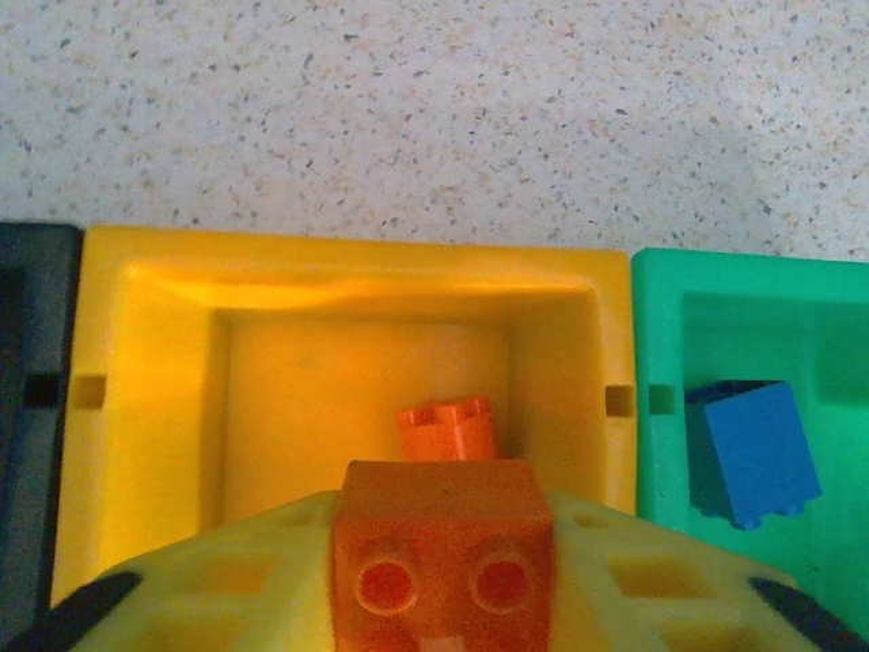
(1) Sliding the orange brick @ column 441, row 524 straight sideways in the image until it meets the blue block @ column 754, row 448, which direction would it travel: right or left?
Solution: right
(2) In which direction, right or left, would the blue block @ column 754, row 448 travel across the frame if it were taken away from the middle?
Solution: right
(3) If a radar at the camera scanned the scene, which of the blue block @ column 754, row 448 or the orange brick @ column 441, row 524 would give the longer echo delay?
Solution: the blue block
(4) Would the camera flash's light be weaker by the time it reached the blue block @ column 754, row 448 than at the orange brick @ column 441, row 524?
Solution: yes
